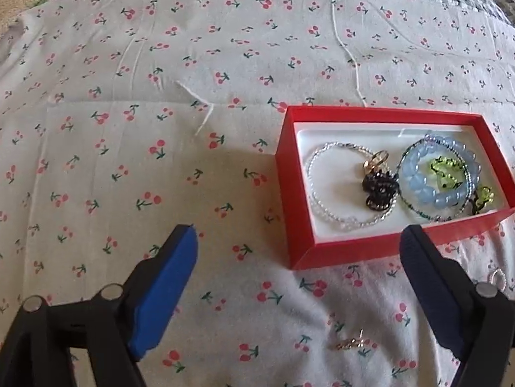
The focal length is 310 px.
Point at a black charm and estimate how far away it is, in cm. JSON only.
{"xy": [379, 183], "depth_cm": 18.0}
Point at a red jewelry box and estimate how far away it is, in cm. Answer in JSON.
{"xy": [310, 248], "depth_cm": 14.8}
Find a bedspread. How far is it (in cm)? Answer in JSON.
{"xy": [126, 111], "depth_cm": 22.1}
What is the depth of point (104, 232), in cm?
17.2
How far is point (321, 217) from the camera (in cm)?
17.5
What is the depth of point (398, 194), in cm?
19.4
